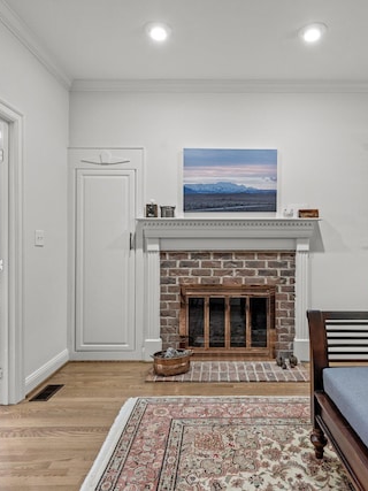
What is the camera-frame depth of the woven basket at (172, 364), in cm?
306.8
